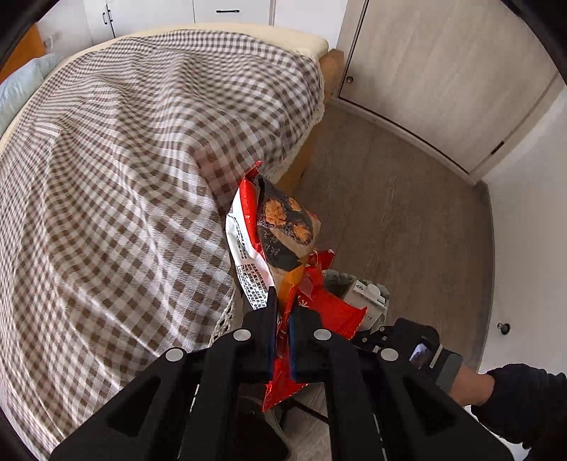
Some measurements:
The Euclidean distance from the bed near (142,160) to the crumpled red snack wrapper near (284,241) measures 13.2 cm.
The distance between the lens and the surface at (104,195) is 13.9 cm.
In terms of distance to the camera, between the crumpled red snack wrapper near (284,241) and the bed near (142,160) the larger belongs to the bed.
